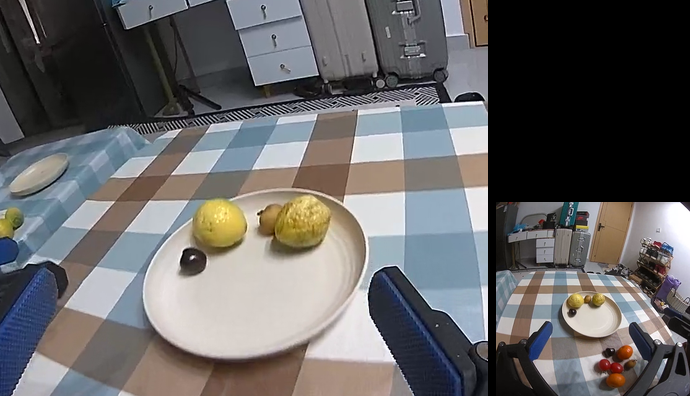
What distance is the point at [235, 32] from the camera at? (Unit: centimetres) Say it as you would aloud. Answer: Two hundred twenty-one centimetres.
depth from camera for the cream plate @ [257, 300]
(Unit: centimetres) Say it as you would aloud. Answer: Thirty-two centimetres.
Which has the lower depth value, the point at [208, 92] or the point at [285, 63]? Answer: The point at [285, 63].
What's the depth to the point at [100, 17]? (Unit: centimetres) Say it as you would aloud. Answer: One hundred eighty-nine centimetres.
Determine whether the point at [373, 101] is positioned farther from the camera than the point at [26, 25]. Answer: Nope.
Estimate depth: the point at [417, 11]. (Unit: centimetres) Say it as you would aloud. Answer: One hundred forty-four centimetres.
